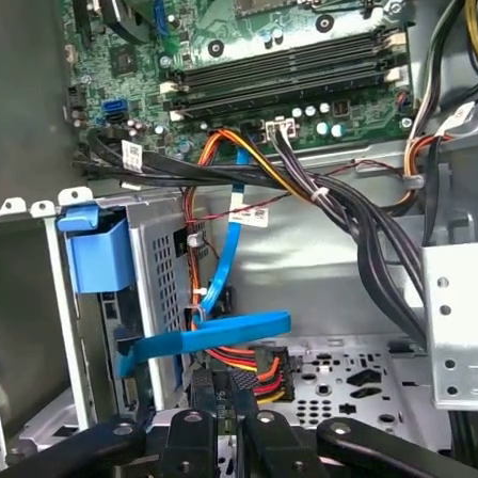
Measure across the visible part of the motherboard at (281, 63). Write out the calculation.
Actual size: about 24.4 cm
Endpoints: (67, 63), (409, 63)
Size in pixels = 409 - 67 = 342 px
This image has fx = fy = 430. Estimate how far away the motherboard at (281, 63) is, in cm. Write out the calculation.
Depth = focal length * actual size / size in pixels = 430 * 24.4 / 342 = 30.7 cm
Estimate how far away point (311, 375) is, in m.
0.281
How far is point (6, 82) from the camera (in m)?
0.253
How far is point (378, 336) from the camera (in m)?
0.310
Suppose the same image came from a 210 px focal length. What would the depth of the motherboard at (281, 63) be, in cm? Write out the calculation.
Depth = focal length * actual size / size in pixels = 210 * 24.4 / 342 = 15.0 cm
